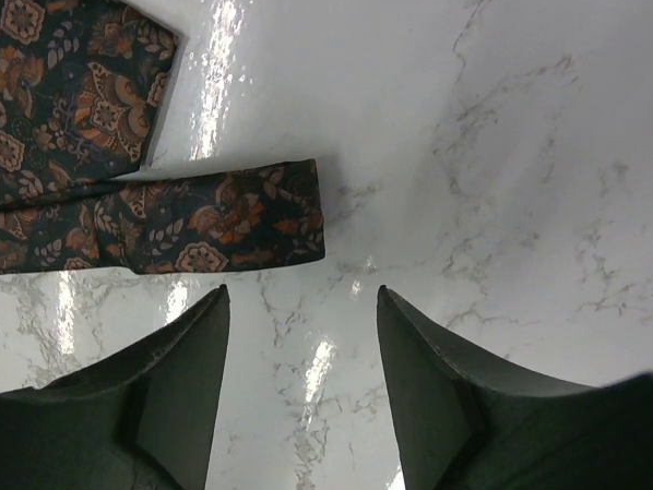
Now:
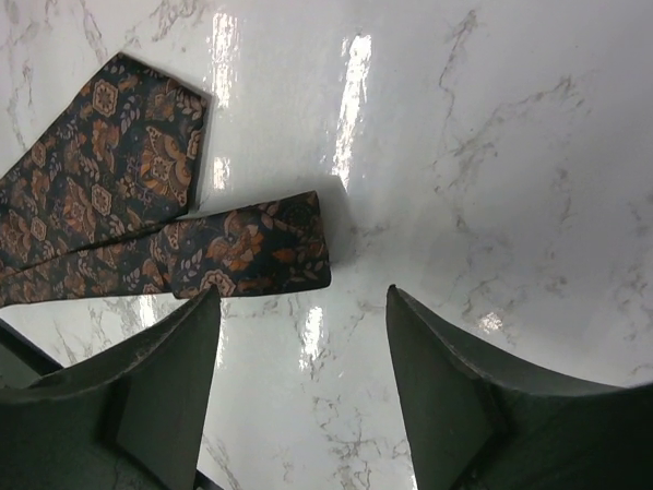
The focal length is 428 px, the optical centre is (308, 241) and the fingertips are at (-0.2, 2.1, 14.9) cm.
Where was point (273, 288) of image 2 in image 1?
[275, 261]
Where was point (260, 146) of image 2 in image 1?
[242, 98]
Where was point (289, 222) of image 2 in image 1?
[294, 191]
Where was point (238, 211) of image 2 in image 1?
[233, 177]
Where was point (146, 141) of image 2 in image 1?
[87, 80]
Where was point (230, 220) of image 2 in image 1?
[224, 188]
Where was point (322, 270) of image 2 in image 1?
[321, 240]
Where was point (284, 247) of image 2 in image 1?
[287, 218]
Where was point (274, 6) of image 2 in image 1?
out of view
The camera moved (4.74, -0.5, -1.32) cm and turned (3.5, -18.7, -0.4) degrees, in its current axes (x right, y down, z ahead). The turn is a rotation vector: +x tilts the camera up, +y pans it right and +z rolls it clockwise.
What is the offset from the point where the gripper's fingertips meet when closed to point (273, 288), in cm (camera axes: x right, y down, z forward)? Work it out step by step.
In image 1: (275, 261)
Lens distortion: small
With the camera's turn undone = (275, 261) rotated by (-3.5, 18.7, 0.4) degrees = (417, 289)
Parallax in x = 417 - 273 = 144 px
Pixels from centre = 417 - 308 = 109 px
Depth = (focal length * move right - pixels from centre * move ahead) / parallax = (428 * 4.74 - 109 * (-1.32)) / 144 = (2028.72 - (-143.88)) / 144 = 2172.6 / 144 = 15.1 cm
Right of the camera = (x - centre x) * depth / focal length = (273 - 308) * 15.1 / 428 = -1.2 cm
Down from the camera = (y - centre y) * depth / focal length = (288 - 241) * 15.1 / 428 = 1.7 cm
From the fingertips = (right, down, depth) - fingertips = (-1.2, 1.7, 15.1) - (-0.2, 2.1, 14.9) = (-1.0, -0.4, 0.2) cm
Would the fingertips close on that exact spot? yes
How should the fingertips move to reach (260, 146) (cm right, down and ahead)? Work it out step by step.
In image 1: (242, 98)
Lens distortion: small
With the camera's turn undone = (242, 98) rotated by (-3.5, 18.7, 0.4) degrees = (384, 126)
Parallax in x = 384 - 260 = 124 px
Pixels from centre = 384 - 308 = 76 px
Depth = (focal length * move right - pixels from centre * move ahead) / parallax = (428 * 4.74 - 76 * (-1.32)) / 124 = (2028.72 - (-100.32)) / 124 = 2129.04 / 124 = 17.2 cm
Right of the camera = (x - centre x) * depth / focal length = (260 - 308) * 17.2 / 428 = -1.9 cm
Down from the camera = (y - centre y) * depth / focal length = (146 - 241) * 17.2 / 428 = -3.8 cm
From the fingertips = (right, down, depth) - fingertips = (-1.9, -3.8, 17.2) - (-0.2, 2.1, 14.9) = (-1.7, -5.9, 2.3) cm
Would the fingertips close on that exact spot? no
